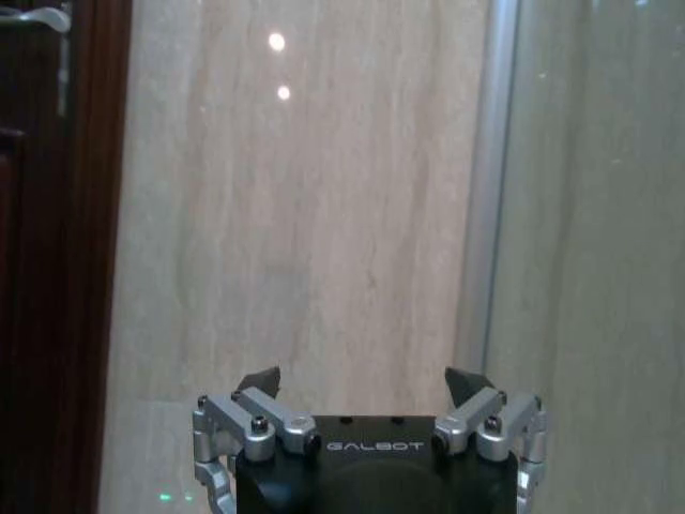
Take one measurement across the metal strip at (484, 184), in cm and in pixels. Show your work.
Actual span ≈ 4.3 cm
Opposite edges: (471, 183), (501, 186)
Apparent span = √((501 - 471)² + (186 - 183)²) = 30 px
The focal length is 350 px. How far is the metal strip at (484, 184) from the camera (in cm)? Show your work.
Depth = focal length · actual span / apparent span = 350 · 4.3 / 30 = 50.2 cm
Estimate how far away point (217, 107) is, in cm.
48.7
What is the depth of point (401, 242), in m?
0.54
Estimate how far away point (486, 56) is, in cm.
54.1
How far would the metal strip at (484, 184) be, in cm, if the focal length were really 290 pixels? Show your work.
Depth = focal length · actual span / apparent span = 290 · 4.3 / 30 = 41.6 cm
